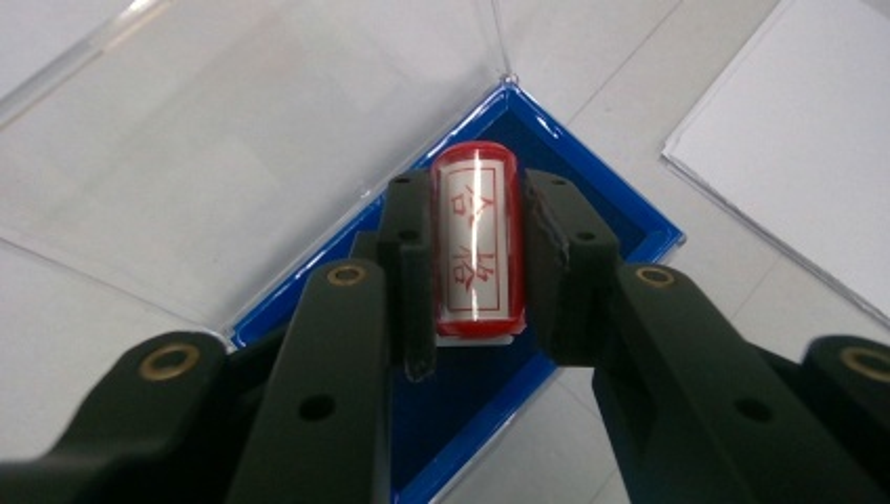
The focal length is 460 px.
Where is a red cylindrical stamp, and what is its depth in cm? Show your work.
Location: (477, 215)
Endpoints: (474, 141), (481, 336)
Apparent span = √((481 − 474)² + (336 − 141)²) = 195 px
Real span ≈ 4.5 cm
Depth = focal length × real span ÷ apparent span = 460 × 4.5 ÷ 195 = 10.6 cm
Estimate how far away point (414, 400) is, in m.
0.14
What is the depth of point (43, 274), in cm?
17.0
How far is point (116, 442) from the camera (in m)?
0.05
